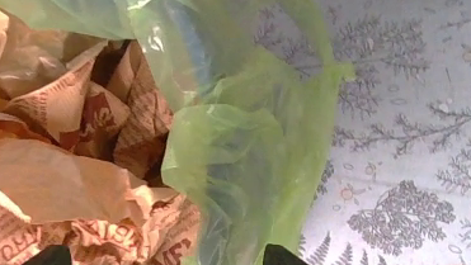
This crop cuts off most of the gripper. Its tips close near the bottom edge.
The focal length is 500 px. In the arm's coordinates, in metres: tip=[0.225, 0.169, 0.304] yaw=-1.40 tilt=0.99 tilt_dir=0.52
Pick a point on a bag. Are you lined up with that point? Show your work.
Bag: pixel (244, 169)
Where the gripper would land if it went straight down: (198, 246)
Error right in the image ≈ 0.011 m
Error up in the image ≈ 0.029 m
Image right, in the arm's axes = (cos(yaw), sin(yaw)) = (cos(-1.40), sin(-1.40)) = (0.170, -0.985)
Image up, in the arm's axes = (-sin(yaw), cos(yaw)) = (0.985, 0.170)
Move = error right · image right + error up · image up = 0.011 · (0.170, -0.985) + 0.029 · (0.985, 0.170) = (0.030, -0.006) m
Goal = tip + move = (0.225, 0.169) + (0.030, -0.006) = (0.255, 0.163) m
Length of the move = √(0.030² + (-0.006)²) = 0.031 m
Lined up (within 0.02 m)? 0.031 ≥ 0.02, so no
